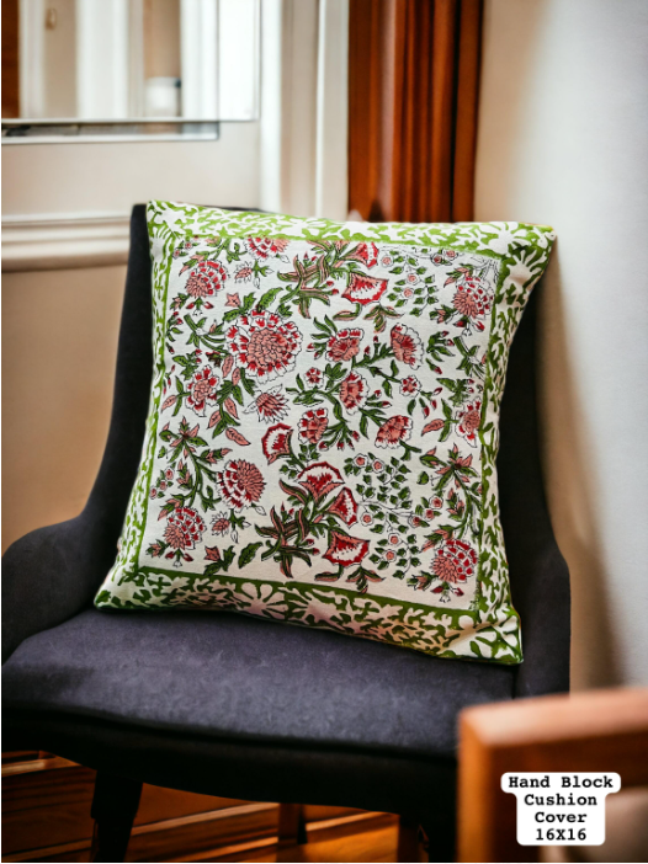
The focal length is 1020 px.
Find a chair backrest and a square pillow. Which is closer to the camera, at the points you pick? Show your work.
Chair backrest: pixel (513, 474), depth ≈ 106.9 cm
Square pillow: pixel (328, 426), depth ≈ 93.8 cm
Depths: 93.8 < 106.9
Closer: square pillow
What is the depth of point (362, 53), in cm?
124.8
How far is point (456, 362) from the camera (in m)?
0.943
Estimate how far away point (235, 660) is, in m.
0.913
